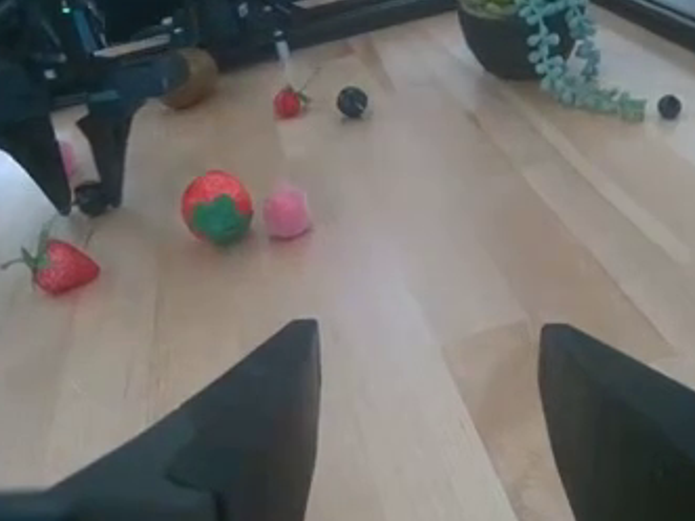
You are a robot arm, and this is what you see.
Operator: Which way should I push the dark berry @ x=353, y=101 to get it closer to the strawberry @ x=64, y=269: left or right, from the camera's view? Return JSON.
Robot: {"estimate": "left"}
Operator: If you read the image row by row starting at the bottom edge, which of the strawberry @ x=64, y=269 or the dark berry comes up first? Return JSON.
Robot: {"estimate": "the strawberry"}
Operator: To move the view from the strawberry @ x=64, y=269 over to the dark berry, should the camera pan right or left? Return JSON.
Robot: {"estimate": "right"}
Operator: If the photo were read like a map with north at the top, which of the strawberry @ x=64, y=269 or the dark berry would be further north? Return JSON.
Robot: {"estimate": "the dark berry"}
